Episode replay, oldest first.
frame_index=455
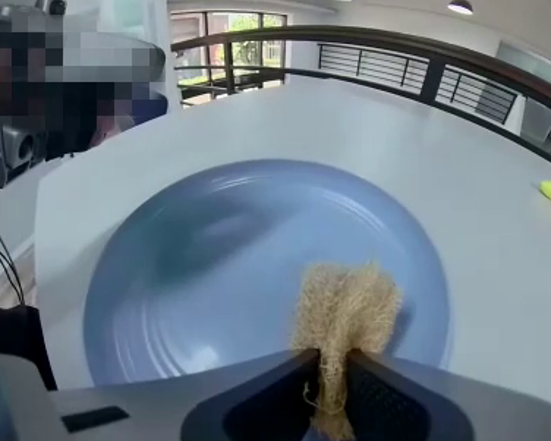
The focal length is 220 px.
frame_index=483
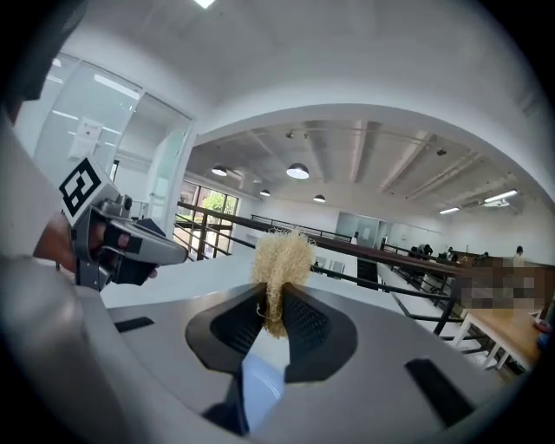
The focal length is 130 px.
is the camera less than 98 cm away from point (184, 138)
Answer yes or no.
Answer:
No.
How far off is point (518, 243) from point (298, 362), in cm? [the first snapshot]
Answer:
30.3 cm.
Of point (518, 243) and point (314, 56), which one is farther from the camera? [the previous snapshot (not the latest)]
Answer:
Point (314, 56).
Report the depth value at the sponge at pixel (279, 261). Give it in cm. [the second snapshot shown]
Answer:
11.0 cm.
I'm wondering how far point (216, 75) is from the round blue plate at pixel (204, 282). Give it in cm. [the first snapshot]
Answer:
633.8 cm.
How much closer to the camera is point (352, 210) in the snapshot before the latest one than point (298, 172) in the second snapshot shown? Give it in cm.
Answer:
266.2 cm.
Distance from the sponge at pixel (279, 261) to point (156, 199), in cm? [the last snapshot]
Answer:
264.6 cm.
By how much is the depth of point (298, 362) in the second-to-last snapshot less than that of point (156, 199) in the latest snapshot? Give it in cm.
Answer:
166.0 cm.
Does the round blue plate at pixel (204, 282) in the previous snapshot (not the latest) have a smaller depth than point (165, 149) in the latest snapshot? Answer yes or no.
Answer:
Yes.
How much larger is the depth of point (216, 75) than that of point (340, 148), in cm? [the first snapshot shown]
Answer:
483.2 cm.
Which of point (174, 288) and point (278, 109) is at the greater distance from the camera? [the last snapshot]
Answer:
Point (278, 109).
